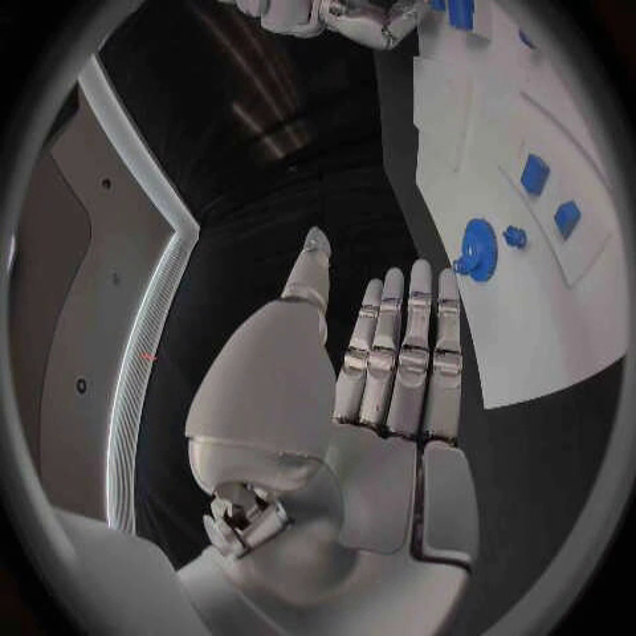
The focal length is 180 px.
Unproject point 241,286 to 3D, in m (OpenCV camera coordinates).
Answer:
(-0.475, -0.152, 1.018)

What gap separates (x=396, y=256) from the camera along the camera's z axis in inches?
30.48

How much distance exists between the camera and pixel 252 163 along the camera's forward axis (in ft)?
3.700

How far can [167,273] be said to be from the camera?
1.261m

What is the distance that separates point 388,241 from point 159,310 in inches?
71.13

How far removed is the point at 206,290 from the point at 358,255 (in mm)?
1061

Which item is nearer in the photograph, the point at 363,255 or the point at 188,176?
the point at 363,255

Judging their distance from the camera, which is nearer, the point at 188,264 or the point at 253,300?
the point at 253,300

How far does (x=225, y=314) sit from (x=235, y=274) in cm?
22.7

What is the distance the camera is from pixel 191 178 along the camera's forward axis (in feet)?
3.941

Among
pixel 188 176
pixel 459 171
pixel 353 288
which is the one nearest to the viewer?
pixel 459 171

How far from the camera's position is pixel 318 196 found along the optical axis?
3.529 feet

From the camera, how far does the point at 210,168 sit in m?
1.151

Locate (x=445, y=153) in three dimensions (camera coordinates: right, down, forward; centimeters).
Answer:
(18.2, -19.2, 17.9)

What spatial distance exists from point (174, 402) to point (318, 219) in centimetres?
135.3

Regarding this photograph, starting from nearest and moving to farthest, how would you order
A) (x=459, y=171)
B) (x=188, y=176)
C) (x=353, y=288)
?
1. (x=459, y=171)
2. (x=353, y=288)
3. (x=188, y=176)

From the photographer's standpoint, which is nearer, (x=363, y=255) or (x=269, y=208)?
(x=363, y=255)

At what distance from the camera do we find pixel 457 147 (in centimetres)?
15.2

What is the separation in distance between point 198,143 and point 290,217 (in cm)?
99.3

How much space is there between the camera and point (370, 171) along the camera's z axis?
3.366 ft

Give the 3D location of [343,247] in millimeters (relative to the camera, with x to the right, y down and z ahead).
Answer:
(120, -289, 879)

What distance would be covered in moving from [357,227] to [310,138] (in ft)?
2.091

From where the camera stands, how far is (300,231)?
1.012m
